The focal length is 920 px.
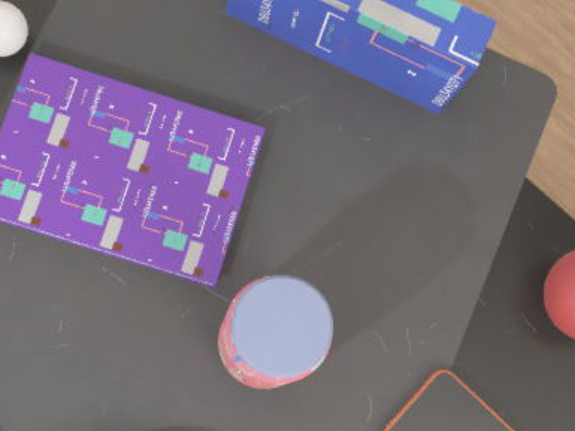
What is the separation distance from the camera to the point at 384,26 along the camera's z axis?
0.63 metres

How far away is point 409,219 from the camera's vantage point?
0.70m

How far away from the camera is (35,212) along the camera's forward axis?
65.2 cm

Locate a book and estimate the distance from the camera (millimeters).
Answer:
(120, 170), 666 millimeters

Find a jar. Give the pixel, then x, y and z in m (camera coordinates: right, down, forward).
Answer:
(275, 331), at (-0.007, 0.069, 0.545)

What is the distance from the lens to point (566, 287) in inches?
25.59

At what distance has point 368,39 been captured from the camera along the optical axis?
658mm

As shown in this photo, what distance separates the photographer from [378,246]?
0.69m

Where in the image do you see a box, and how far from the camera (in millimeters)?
(354,12), 631 millimeters

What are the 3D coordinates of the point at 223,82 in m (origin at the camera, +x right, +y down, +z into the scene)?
(-0.049, -0.102, 0.707)

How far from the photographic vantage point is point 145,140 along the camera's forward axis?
0.67 m

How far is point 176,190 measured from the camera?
667 millimetres
